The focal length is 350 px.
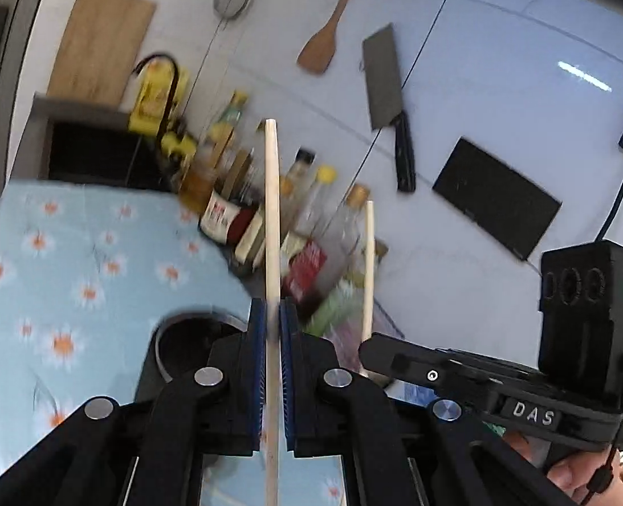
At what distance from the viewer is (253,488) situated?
32.5 cm

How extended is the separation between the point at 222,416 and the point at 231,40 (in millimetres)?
1083

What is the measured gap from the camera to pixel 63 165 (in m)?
0.865

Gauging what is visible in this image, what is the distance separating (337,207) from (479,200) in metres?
0.248

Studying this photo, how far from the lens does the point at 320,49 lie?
0.628 meters

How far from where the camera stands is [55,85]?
76.1 cm

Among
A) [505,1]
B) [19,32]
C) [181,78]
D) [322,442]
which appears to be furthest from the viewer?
[181,78]

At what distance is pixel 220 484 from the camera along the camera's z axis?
1.019ft

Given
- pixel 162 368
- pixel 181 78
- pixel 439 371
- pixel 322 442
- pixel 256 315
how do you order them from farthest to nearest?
1. pixel 181 78
2. pixel 162 368
3. pixel 439 371
4. pixel 256 315
5. pixel 322 442

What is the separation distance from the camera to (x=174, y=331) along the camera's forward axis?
273 mm

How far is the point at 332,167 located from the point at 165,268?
344mm

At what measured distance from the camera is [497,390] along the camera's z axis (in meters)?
0.129

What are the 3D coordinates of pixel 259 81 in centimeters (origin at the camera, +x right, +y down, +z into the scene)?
(-12.2, -42.0, 78.7)

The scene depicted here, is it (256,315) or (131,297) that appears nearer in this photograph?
(256,315)

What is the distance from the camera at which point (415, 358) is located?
167mm

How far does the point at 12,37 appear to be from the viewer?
59.5 centimetres

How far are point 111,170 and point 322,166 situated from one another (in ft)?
2.619

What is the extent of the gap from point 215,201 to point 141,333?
1.036 ft

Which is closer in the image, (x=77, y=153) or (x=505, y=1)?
(x=505, y=1)

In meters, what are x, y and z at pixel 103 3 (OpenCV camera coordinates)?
(-0.589, -0.715, 0.693)

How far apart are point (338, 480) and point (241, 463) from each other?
12.7cm

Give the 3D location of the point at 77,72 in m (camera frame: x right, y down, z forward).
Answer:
(-0.695, -0.535, 0.781)

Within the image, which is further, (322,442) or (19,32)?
(19,32)
